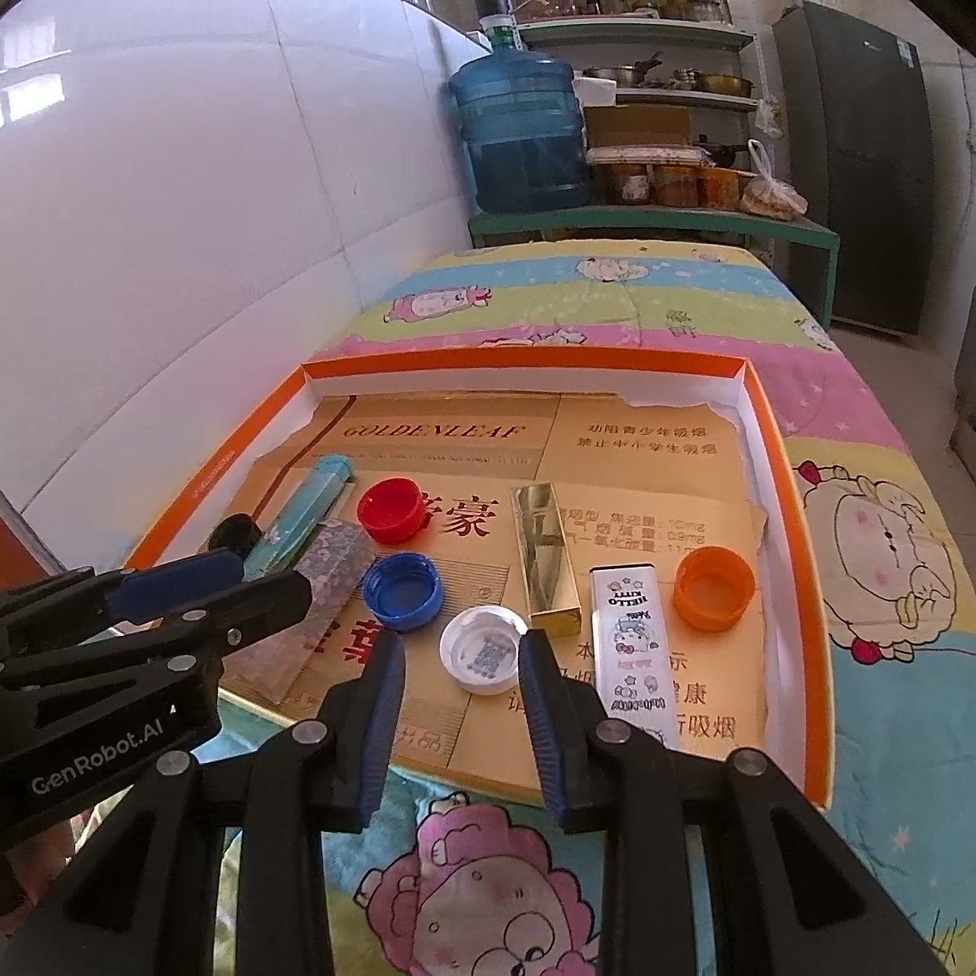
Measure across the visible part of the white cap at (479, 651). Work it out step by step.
Actual size ≈ 3.2 cm
Endpoints: (472, 694), (488, 604)
Size in the image = √((488 - 472)² + (694 - 604)²) = 91 px
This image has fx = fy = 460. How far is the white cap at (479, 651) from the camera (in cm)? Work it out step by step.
Depth = focal length × actual size / size in the image = 460 × 3.2 / 91 = 16.2 cm
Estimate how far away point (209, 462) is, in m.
0.24
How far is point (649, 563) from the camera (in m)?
0.17
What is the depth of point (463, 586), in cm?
18.3
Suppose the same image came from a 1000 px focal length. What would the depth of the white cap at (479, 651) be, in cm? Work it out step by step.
Depth = focal length × actual size / size in the image = 1000 × 3.2 / 91 = 35.2 cm
